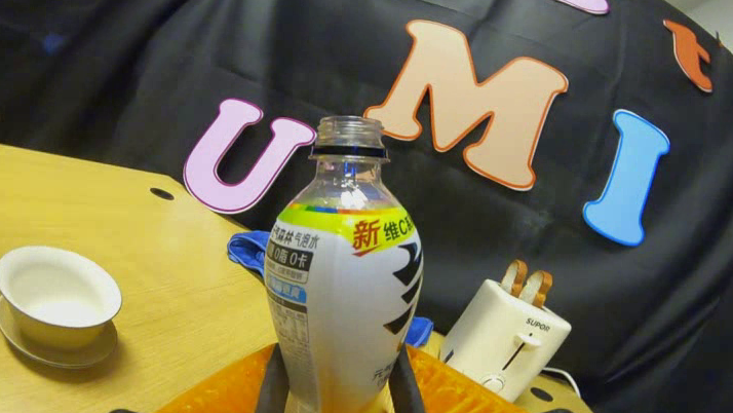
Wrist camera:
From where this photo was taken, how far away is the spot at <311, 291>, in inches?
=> 4
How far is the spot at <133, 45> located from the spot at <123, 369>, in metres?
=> 0.95
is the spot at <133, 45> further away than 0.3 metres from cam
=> yes
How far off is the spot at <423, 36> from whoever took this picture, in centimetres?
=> 62
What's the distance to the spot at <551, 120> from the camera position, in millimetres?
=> 540
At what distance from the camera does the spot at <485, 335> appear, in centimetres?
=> 33
